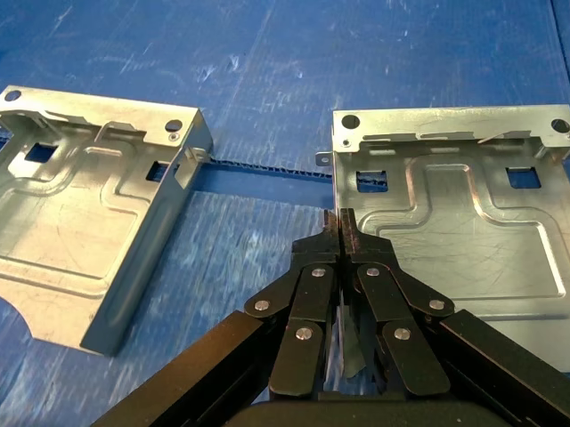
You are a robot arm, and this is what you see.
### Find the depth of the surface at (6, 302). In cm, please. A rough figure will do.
I'd say 19 cm.

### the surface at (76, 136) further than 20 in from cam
No

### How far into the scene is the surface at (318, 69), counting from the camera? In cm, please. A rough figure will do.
Close to 26 cm.

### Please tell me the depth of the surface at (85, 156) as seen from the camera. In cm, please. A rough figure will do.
Maybe 23 cm.

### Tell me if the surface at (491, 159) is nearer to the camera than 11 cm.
No

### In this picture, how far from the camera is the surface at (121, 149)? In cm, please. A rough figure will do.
About 23 cm from the camera.

